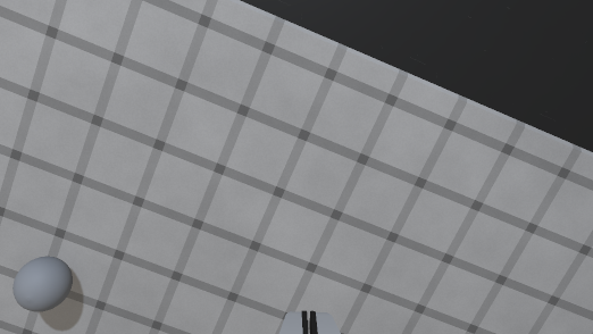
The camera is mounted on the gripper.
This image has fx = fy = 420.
### Check the distance from my fingertips to the ball. Tell me briefly.
Roughly 16.9 centimeters.

### Check the distance from my fingertips to the spot at pixel (114, 243). Tell me briefly.
Roughly 16.6 centimeters.

### Check the distance from my fingertips to the spot at pixel (123, 36). Tell me briefly.
Roughly 16.2 centimeters.

### Check the distance from my fingertips to the spot at pixel (344, 161). Tell me briefly.
Roughly 13.3 centimeters.

